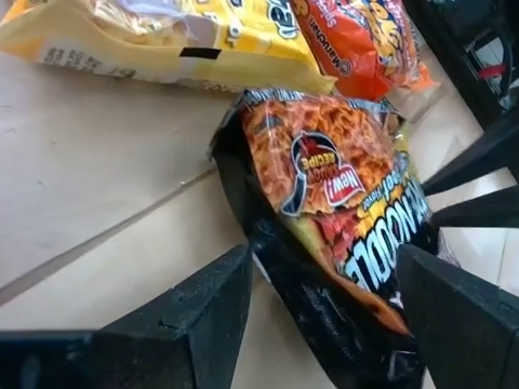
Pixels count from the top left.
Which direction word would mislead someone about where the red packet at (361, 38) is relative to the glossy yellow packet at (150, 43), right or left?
Left.
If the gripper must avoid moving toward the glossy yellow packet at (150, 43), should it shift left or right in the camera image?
Right.
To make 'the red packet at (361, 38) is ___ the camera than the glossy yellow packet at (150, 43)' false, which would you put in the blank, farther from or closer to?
Closer to.
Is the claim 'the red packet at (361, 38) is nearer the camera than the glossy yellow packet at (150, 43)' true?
No.
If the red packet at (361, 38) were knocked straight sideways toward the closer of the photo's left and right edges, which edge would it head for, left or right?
Right.
